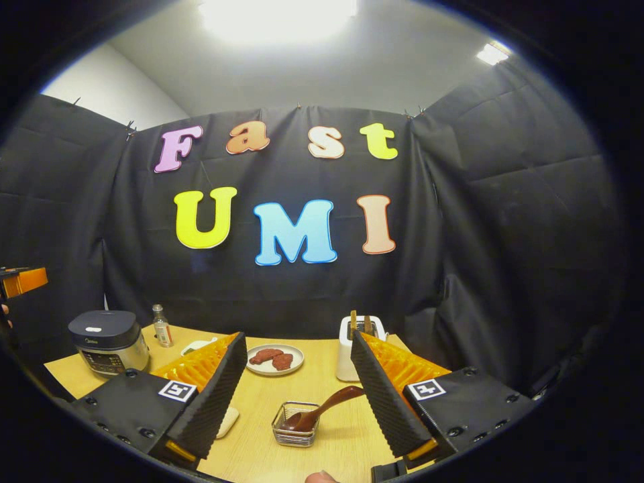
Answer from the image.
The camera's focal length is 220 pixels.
how far away is the surface at (259, 134) from the camera in this shot approx. 99.9cm
How far into the scene is the desk at (264, 396), counting from the camera? approx. 39.7cm
the little bottle at (162, 327) or the surface at (405, 164) nearer to camera the little bottle at (162, 327)
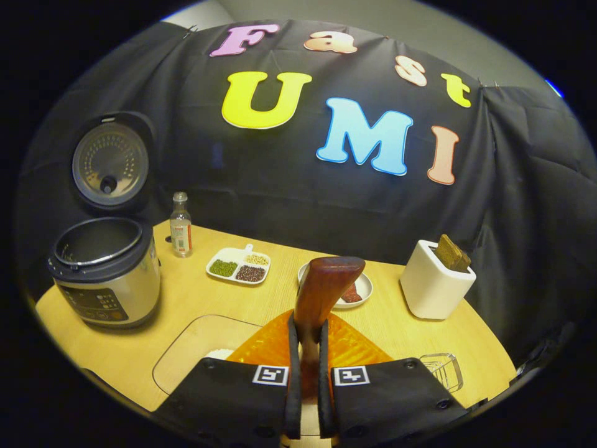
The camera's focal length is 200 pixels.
how far away is the holder at (435, 280) from the camera in this shot approx. 35.6cm
How far into the scene is the table at (395, 323), counting from the camera? approx. 36.6cm
the surface at (295, 175) or the bottle at (181, 226) nearer to camera the bottle at (181, 226)
